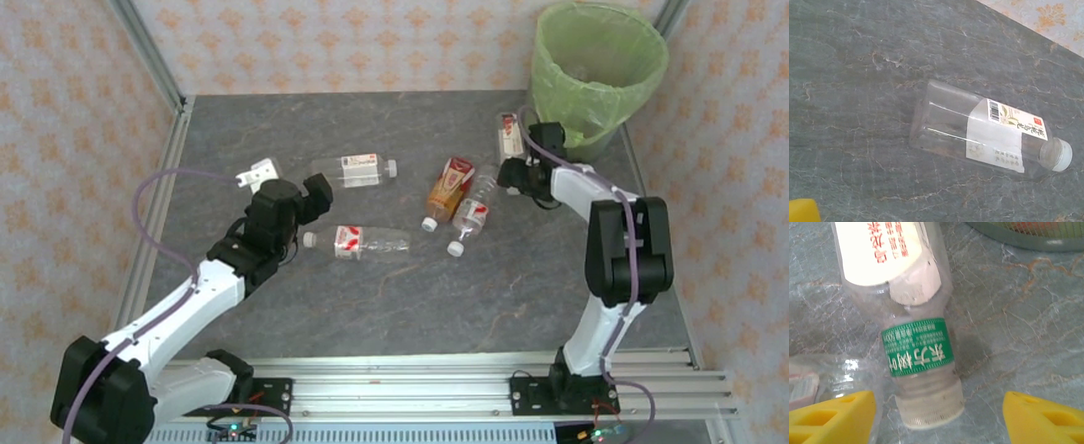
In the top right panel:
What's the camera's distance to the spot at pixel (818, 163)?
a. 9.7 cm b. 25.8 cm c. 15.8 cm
b. 25.8 cm
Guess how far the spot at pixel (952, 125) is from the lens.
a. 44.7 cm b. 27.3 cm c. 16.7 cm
b. 27.3 cm
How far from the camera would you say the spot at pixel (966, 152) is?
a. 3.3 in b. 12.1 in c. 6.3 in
b. 12.1 in
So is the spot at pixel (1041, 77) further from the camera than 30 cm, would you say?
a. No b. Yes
b. Yes
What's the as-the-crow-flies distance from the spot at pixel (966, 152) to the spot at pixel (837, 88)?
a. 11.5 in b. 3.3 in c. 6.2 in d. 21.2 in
c. 6.2 in
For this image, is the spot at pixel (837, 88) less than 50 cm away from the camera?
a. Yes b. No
a. Yes
